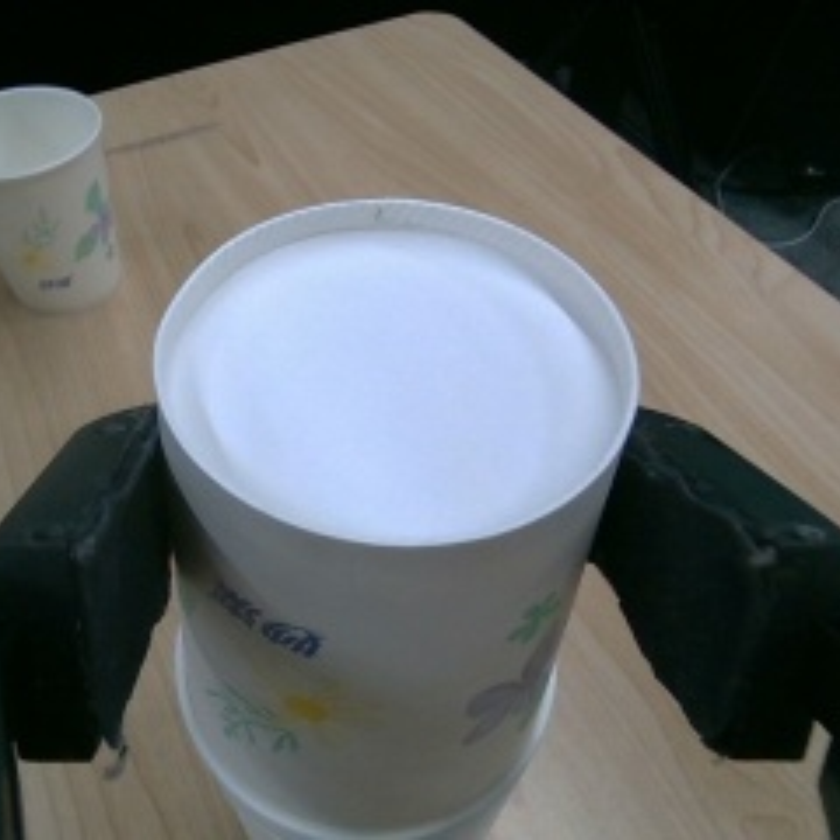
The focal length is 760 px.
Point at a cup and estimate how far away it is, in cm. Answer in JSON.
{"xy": [15, 152], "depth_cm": 34.9}
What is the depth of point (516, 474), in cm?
7.9
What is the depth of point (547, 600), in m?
0.084
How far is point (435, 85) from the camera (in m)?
0.480
